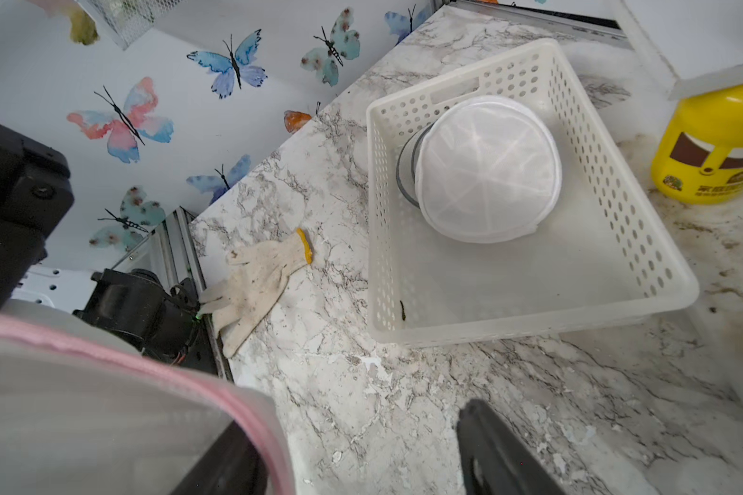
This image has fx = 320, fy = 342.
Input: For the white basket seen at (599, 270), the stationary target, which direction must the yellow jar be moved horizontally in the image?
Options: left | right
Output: left
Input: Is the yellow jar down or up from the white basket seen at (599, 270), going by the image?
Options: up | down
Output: up
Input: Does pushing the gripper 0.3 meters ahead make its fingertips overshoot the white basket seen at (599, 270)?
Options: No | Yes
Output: Yes
